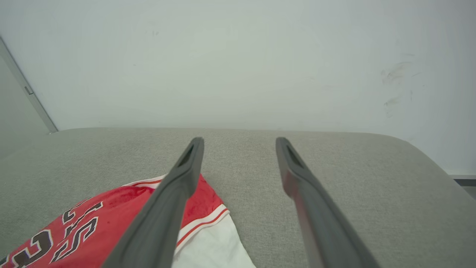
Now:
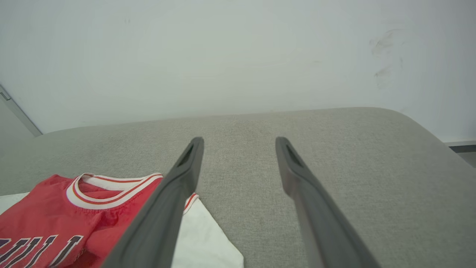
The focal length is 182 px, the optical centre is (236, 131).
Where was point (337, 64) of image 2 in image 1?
[348, 90]
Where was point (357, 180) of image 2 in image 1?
[365, 205]
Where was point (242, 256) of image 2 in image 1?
[255, 266]
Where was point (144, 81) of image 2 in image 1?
[163, 90]
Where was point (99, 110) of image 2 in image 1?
[115, 112]
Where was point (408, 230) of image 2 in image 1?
[412, 257]
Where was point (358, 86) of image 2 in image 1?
[368, 113]
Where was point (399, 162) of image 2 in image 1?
[405, 191]
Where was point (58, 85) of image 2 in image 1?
[80, 85]
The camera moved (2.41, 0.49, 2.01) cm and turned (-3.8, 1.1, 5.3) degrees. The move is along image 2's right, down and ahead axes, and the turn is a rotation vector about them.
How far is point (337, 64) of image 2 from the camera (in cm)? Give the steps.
Match in image 1: (348, 90)
Lens distortion: small
Corrected for the turn = (348, 90) rotated by (3.8, -1.1, -5.3) degrees = (340, 67)
Shift in x = 340 - 337 = 3 px, too small to triangulate
Depth: about 54.3 cm
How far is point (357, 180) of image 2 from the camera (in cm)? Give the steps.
Match in image 1: (365, 205)
Lens distortion: small
Corrected for the turn = (365, 205) rotated by (3.8, -1.1, -5.3) degrees = (363, 179)
Shift in x = 363 - 357 = 6 px, too small to triangulate
Depth: about 26.2 cm
